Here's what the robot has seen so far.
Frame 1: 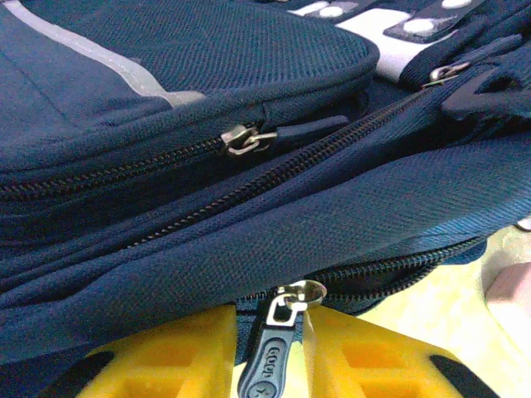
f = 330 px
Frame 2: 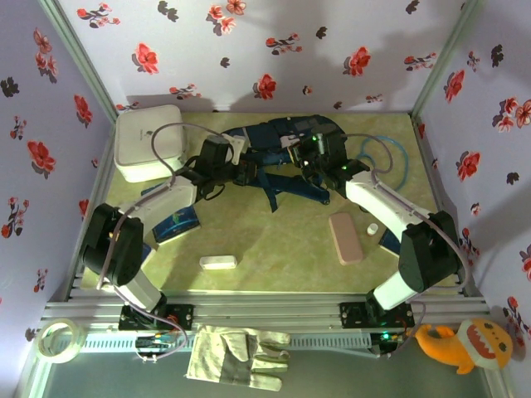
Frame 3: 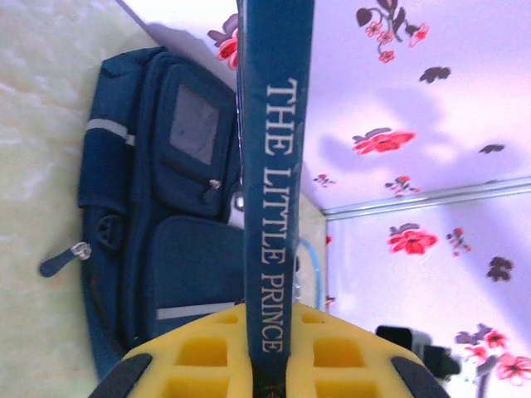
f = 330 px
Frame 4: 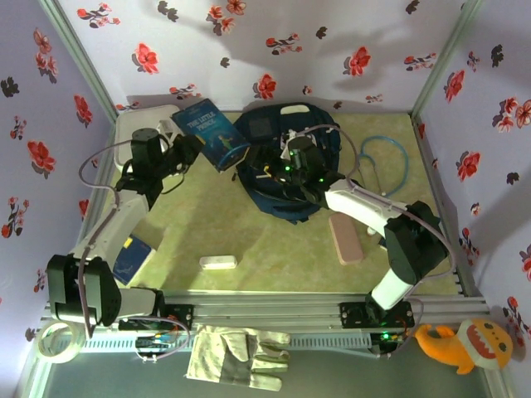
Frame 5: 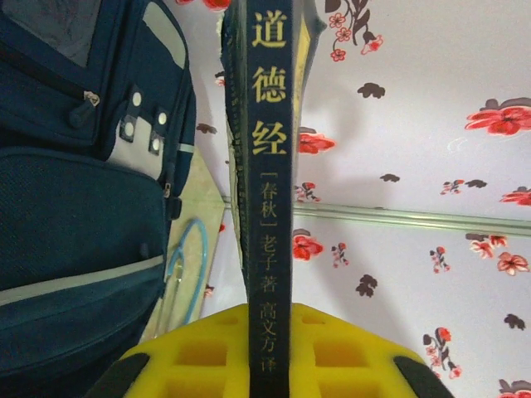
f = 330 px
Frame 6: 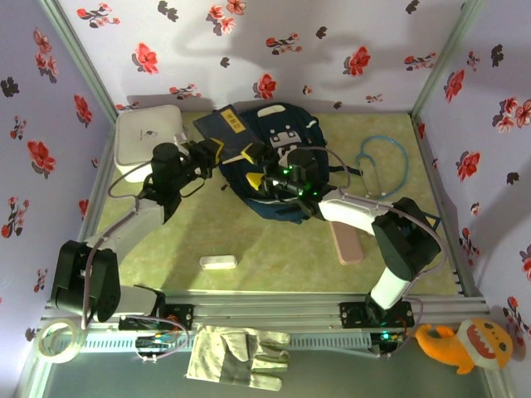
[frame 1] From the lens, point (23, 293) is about 7.0cm away.
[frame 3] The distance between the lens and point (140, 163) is 32.9cm.
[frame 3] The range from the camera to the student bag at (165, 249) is 32.6cm.
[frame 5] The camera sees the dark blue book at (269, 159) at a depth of 5.6cm.
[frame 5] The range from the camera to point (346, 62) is 46.7cm.
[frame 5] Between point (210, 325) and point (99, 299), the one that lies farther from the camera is point (99, 299).
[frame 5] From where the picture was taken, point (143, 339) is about 51.2cm away.
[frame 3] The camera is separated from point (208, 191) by 40.8cm.
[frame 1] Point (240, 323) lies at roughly 8.7cm from the camera.
